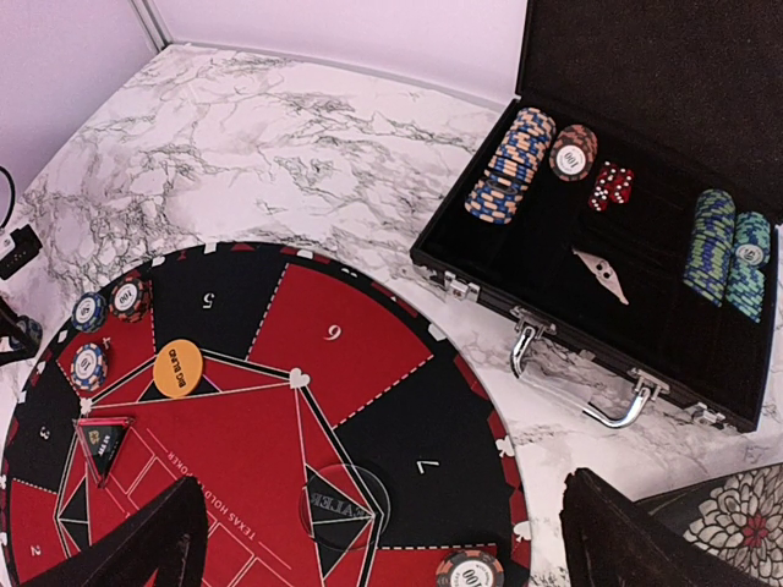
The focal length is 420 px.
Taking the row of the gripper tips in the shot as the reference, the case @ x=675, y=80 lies above it.
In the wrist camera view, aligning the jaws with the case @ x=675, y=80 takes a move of 9.5 inches to the right and 5.1 inches up.
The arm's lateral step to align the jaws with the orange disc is 6.4 inches to the left.
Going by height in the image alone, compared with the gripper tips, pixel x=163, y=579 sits lower.
